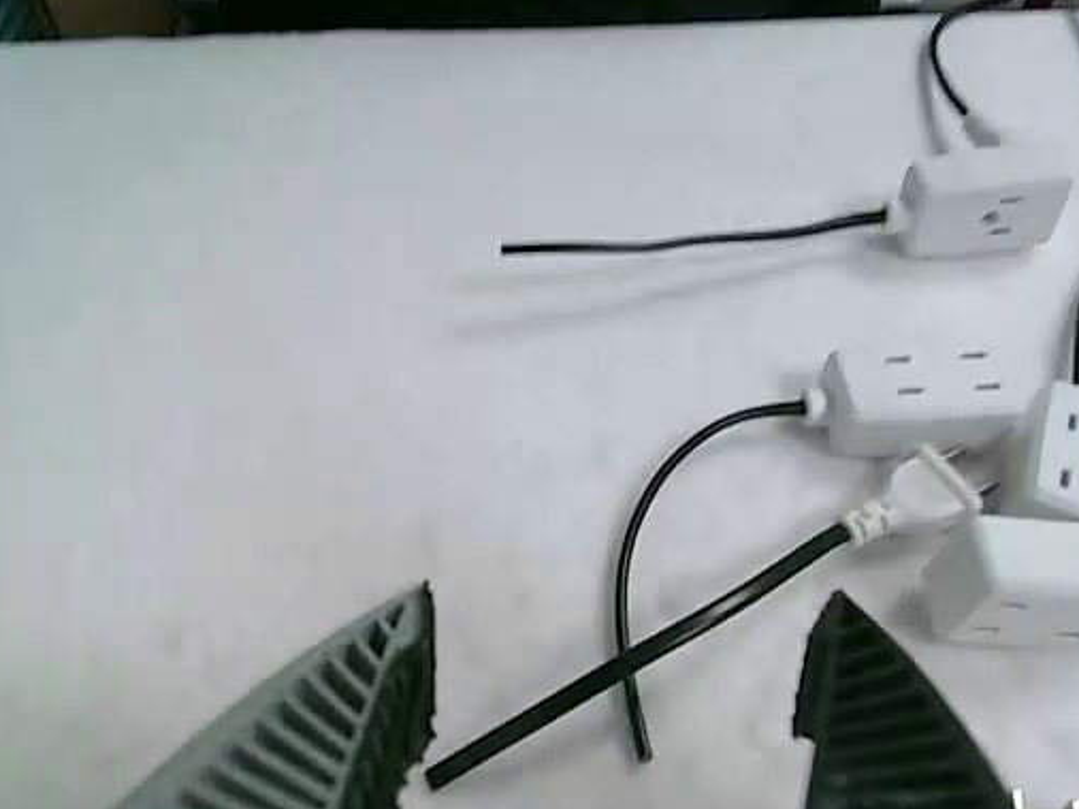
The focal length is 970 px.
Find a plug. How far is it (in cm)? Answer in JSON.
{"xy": [979, 199], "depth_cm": 27.0}
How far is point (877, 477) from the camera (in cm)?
24.3
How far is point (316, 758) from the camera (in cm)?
9.7
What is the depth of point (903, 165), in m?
0.30
